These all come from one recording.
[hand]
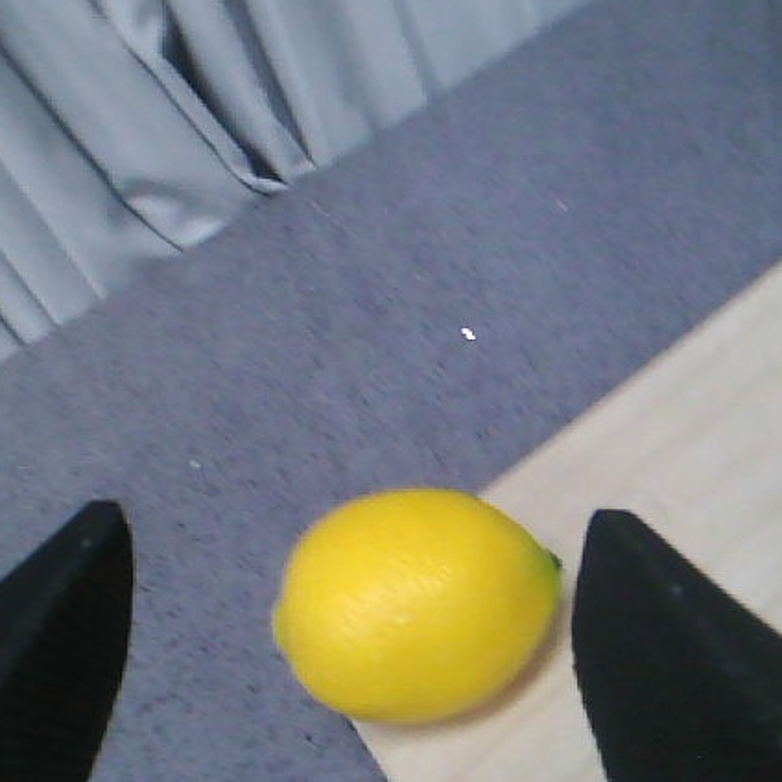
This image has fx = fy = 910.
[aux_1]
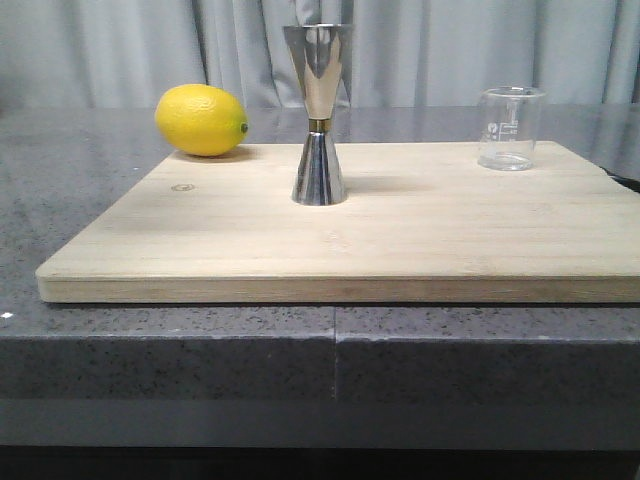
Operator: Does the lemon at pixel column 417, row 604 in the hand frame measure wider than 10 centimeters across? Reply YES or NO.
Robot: NO.
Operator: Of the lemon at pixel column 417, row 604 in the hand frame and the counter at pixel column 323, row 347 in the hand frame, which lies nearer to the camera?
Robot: The lemon.
